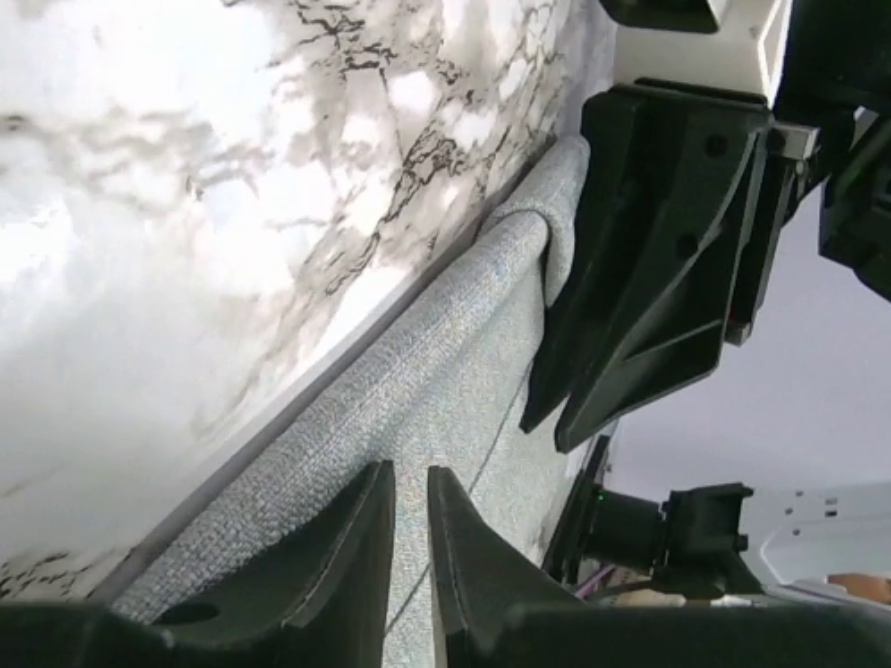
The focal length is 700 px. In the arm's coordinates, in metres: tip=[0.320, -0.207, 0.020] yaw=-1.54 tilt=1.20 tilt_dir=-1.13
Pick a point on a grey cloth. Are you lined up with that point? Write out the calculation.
Grey cloth: at (437, 391)
Going straight down, the gripper lands at: (388, 477)
Error right in the picture ≈ 0.027 m
Error up in the picture ≈ 0.007 m
Picture right, in the arm's axes = (cos(yaw), sin(yaw)) = (cos(-1.54), sin(-1.54)) = (0.031, -1.000)
Picture up, in the arm's axes = (-sin(yaw), cos(yaw)) = (1.000, 0.031)
Move = error right × picture right + error up × picture up = 0.027 × (0.031, -1.000) + 0.007 × (1.000, 0.031) = (0.008, -0.027) m
New position = tip + move = (0.320, -0.207) + (0.008, -0.027) = (0.328, -0.234) m
Distance to move = √(0.008² + (-0.027)²) = 0.028 m
Lined up (within 0.02 m)? 0.028 ≥ 0.02, so no
